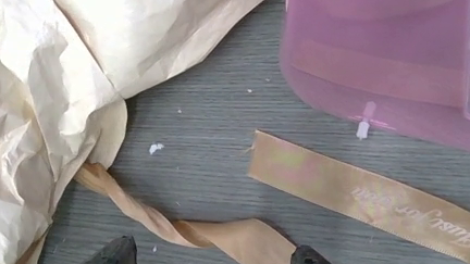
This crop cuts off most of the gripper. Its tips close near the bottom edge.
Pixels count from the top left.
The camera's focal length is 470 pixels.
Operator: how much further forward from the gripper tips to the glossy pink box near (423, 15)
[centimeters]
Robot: 1.8 cm
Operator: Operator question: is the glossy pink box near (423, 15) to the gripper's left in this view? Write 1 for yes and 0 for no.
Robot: 0
